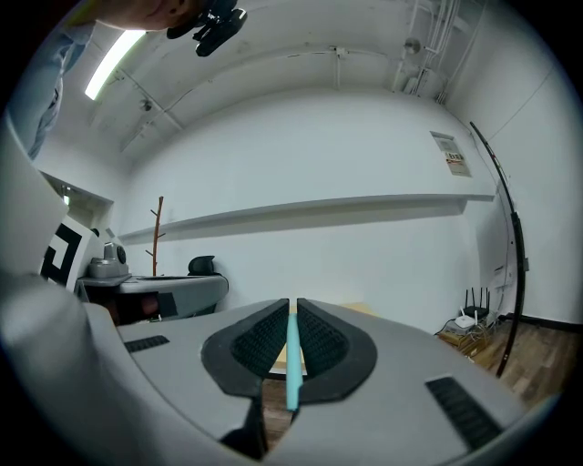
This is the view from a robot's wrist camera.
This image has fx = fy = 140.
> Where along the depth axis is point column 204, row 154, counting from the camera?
About 126.1 cm
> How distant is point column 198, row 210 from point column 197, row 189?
About 24.0 cm
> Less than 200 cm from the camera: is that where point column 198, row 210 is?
Yes
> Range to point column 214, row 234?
About 120.5 cm
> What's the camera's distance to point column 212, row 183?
About 113.8 cm
